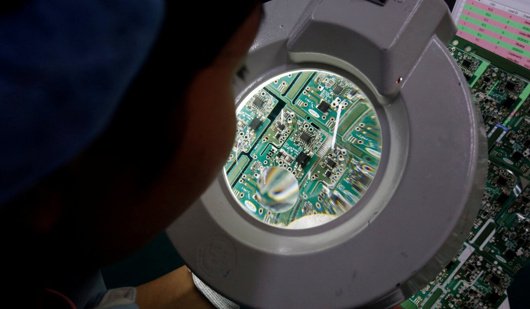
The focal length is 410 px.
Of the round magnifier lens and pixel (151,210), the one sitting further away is the round magnifier lens.
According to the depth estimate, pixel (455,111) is 0.255 m from the camera.
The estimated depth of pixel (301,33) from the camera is 0.283 m.
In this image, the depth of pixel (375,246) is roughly 0.254 m.
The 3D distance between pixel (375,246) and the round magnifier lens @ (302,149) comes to 0.087 m.
